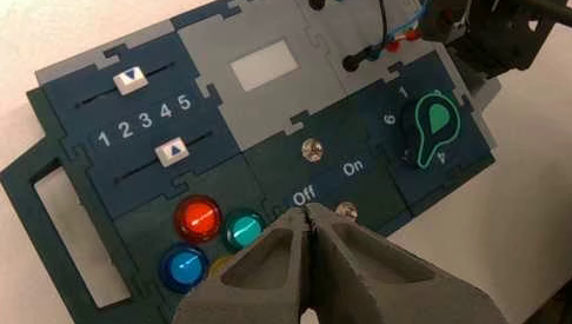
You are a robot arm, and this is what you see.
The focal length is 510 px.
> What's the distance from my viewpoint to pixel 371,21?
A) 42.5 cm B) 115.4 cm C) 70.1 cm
A)
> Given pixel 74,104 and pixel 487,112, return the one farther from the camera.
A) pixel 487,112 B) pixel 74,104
A)
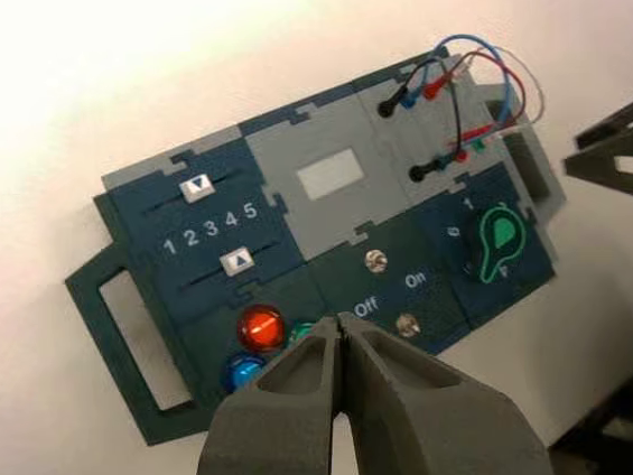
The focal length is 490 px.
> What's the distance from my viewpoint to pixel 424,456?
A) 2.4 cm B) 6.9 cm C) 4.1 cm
B)
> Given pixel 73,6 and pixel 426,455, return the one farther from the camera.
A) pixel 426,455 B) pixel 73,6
B)
